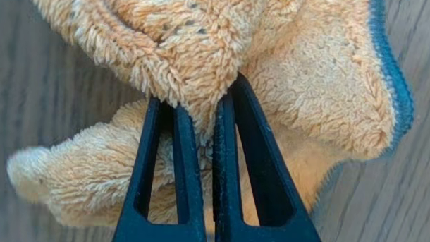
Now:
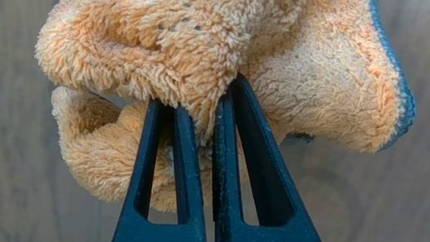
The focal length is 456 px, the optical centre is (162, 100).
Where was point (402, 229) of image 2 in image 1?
out of view
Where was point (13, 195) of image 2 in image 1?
out of view
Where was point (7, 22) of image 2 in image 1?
out of view
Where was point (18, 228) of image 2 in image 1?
out of view
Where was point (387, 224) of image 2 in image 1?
out of view
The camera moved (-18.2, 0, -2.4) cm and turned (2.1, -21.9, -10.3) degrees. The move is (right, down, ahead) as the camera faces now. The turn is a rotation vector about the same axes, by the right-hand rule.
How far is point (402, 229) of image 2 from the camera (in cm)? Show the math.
Match in image 1: out of view, so can't triangulate
Depth by eye ≈ 26.1 cm
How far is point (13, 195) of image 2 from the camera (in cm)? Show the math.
Match in image 1: out of view, so can't triangulate
Depth by eye ≈ 35.5 cm
